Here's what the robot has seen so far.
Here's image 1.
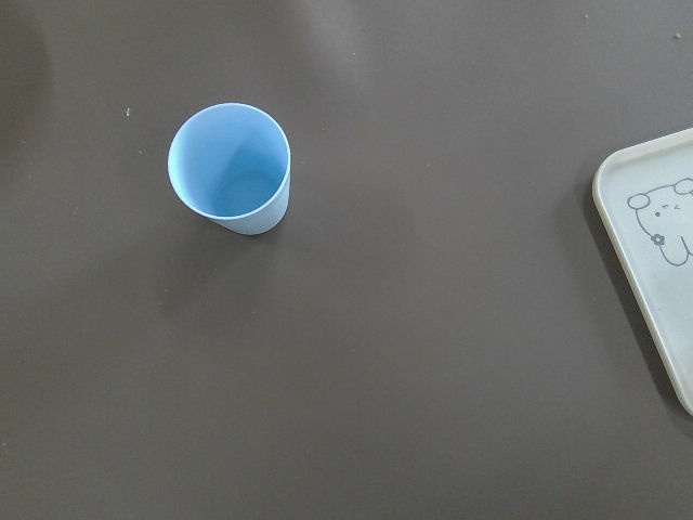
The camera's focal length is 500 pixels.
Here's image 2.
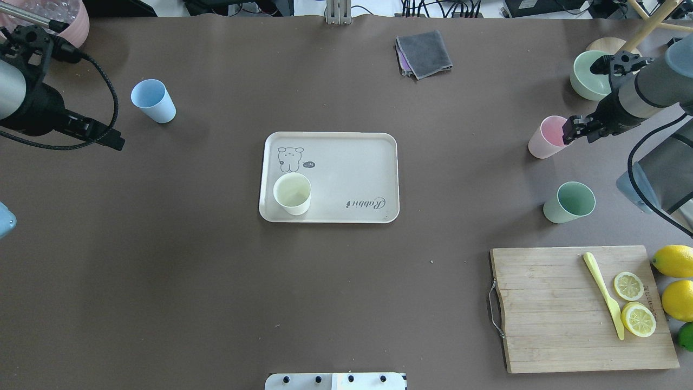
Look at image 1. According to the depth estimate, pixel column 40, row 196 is 39.4 centimeters from the camera.
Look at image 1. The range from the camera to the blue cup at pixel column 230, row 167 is 38.5 centimeters.
